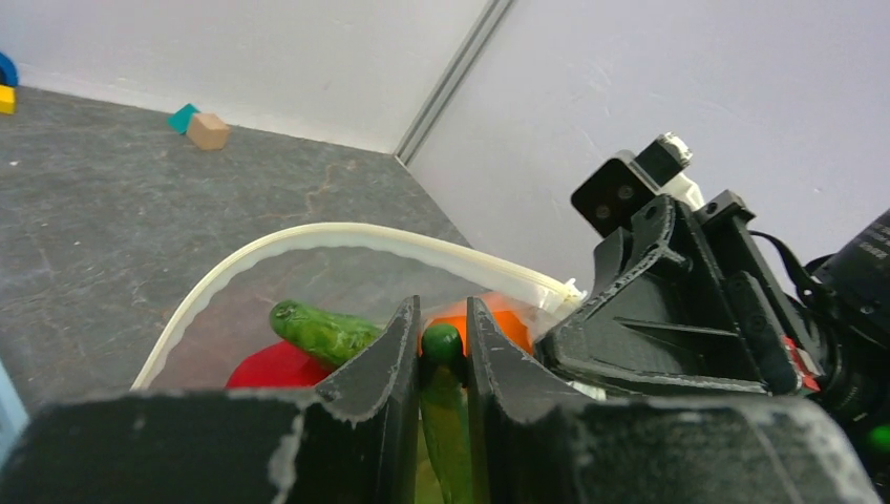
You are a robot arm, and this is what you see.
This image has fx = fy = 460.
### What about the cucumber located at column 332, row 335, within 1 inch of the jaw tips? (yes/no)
No.

